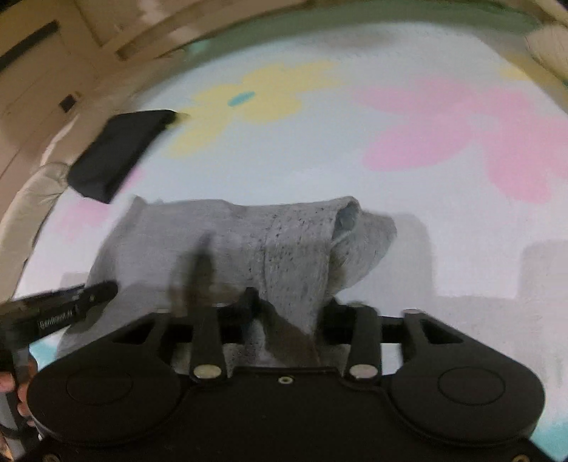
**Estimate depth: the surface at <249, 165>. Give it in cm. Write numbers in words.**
Twenty-eight centimetres

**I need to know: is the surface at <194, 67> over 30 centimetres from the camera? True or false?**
True

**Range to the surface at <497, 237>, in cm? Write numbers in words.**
Fifteen centimetres

